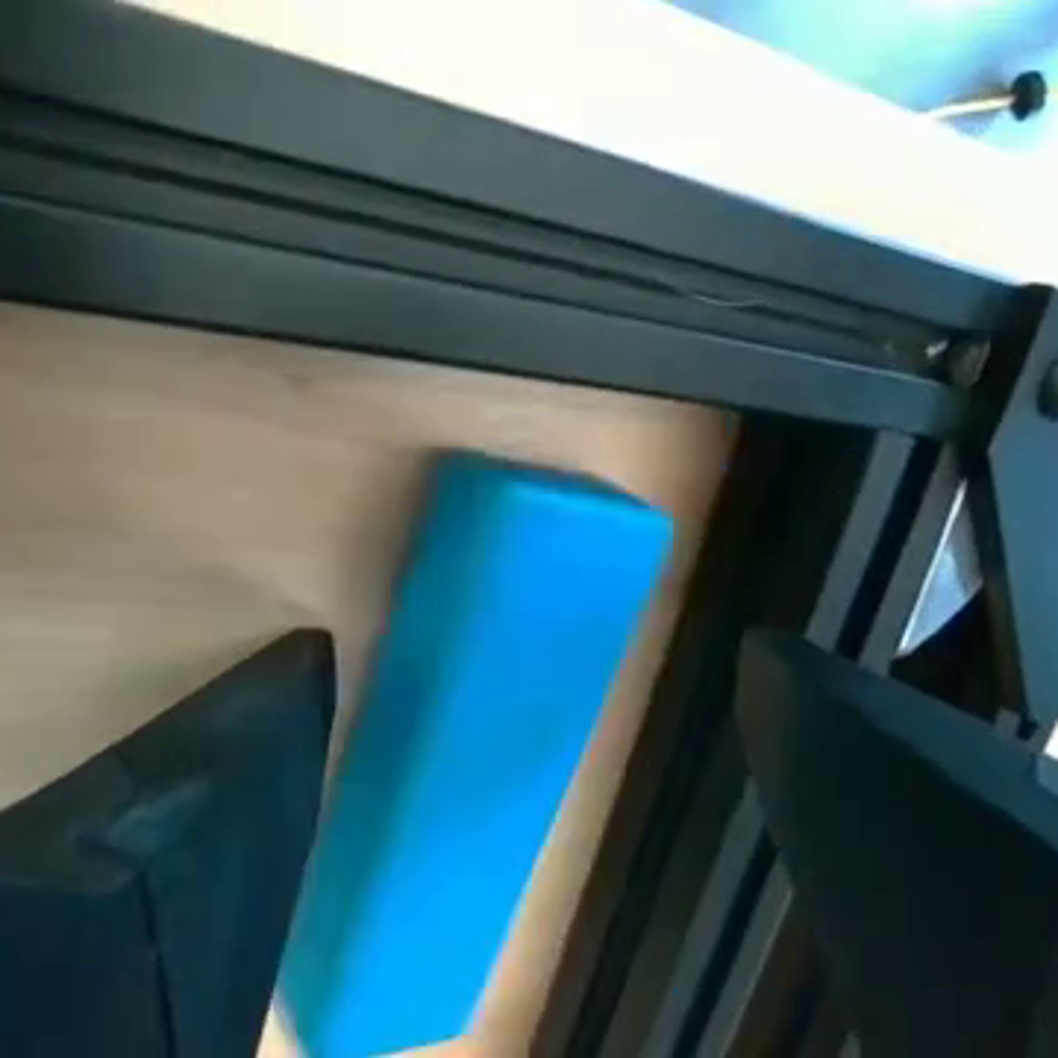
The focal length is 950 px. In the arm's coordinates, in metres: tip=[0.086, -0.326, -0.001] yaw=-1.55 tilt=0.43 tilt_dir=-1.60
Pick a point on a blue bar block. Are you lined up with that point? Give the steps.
Blue bar block: at (477, 745)
Where the gripper would land: (525, 682)
Gap right in the image: about -0.008 m
Gap up in the image: about -0.004 m
Image right, in the arm's axes = (cos(yaw), sin(yaw)) = (cos(-1.55), sin(-1.55)) = (0.021, -1.000)
Image up, in the arm's axes = (-sin(yaw), cos(yaw)) = (1.000, 0.021)
Move = gap right * image right + gap up * image up = -0.008 * (0.021, -1.000) + (-0.004) * (1.000, 0.021) = (-0.004, 0.008) m
New position = tip + move = (0.086, -0.326) + (-0.004, 0.008) = (0.082, -0.318) m
Distance to move = sqrt((-0.004)^2 + 0.008^2) = 0.009 m
Lined up (within 0.02 m)? 0.009 < 0.02, so yes
